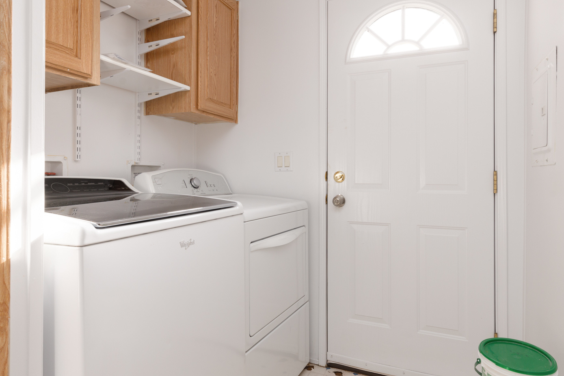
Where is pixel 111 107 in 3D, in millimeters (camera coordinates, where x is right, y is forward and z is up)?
(-862, 1754, 411)

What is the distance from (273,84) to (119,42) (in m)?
0.86

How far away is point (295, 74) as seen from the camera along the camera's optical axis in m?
2.04

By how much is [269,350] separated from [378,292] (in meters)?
0.69

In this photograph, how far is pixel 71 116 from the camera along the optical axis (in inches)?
61.3

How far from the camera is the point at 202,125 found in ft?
7.70

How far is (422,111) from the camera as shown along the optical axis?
173cm

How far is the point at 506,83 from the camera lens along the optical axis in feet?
5.09

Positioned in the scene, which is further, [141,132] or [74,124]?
[141,132]

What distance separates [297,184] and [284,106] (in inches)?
19.6

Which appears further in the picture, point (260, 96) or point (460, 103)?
point (260, 96)

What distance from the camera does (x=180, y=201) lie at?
127cm

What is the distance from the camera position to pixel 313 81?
199 centimetres

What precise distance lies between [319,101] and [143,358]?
1545 millimetres

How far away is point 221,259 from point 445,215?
3.89 feet

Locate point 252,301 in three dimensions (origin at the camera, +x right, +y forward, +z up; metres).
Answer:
(-0.12, 1.42, -0.48)

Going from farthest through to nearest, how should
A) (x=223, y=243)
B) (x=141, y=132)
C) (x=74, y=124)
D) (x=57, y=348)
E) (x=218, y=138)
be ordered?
(x=218, y=138) > (x=141, y=132) > (x=74, y=124) > (x=223, y=243) > (x=57, y=348)

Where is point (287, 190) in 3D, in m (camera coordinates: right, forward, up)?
(0.04, 2.08, -0.01)

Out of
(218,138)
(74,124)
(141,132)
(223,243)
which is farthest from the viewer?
(218,138)

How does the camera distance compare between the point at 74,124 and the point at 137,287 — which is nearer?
the point at 137,287

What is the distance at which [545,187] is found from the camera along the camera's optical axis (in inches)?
47.1

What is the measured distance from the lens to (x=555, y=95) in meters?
1.06
